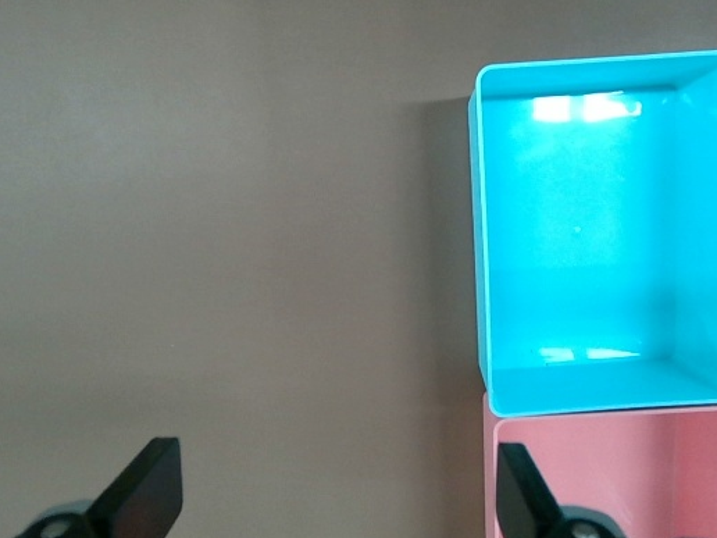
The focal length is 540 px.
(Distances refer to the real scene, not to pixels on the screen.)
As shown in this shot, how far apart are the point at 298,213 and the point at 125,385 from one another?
0.280 metres

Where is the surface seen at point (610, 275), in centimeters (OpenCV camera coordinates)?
(27.9, 0.8, 58.3)

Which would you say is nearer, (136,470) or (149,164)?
(136,470)

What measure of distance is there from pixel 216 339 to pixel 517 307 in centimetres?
33.8

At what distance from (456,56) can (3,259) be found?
54.2cm

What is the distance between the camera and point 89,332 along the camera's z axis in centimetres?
61.4

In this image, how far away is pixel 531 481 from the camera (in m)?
0.124

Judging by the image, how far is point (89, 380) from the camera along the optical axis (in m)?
0.623

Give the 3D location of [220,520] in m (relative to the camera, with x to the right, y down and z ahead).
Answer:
(-0.163, 0.296, 0.642)

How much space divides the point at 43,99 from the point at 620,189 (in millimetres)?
627

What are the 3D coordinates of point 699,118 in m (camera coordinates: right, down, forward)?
(0.344, -0.151, 0.522)

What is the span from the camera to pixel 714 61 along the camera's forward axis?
47.3 centimetres

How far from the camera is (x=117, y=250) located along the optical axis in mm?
599

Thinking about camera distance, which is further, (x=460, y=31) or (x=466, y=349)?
(x=466, y=349)

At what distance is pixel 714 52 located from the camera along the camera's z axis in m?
0.454

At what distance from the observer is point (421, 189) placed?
0.576 m

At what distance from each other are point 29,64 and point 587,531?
26.32 inches

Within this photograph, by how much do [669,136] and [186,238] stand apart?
1.749 ft

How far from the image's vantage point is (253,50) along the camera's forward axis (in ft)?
1.844

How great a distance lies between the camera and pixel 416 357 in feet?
1.981

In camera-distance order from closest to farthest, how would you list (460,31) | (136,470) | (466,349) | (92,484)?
(136,470) < (460,31) < (466,349) < (92,484)

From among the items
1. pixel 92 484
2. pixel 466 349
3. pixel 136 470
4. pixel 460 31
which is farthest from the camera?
pixel 92 484

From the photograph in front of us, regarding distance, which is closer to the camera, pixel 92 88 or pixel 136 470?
pixel 136 470
